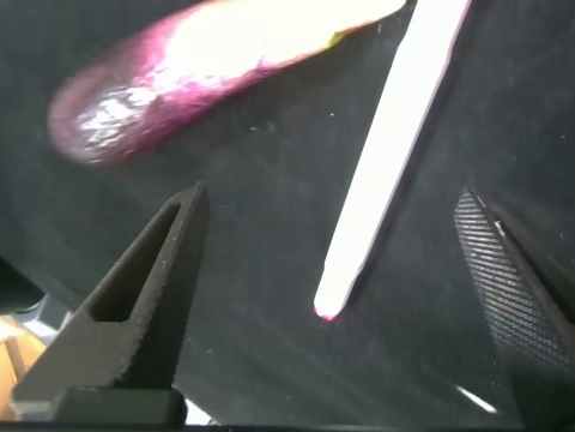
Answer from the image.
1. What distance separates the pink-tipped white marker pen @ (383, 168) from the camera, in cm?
14.2 centimeters
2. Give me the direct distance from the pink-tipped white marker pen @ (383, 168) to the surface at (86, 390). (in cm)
11.3 centimeters
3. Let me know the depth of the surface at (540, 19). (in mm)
103 millimeters
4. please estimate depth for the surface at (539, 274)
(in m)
0.090 meters
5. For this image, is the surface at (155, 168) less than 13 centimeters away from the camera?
No
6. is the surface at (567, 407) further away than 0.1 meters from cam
No
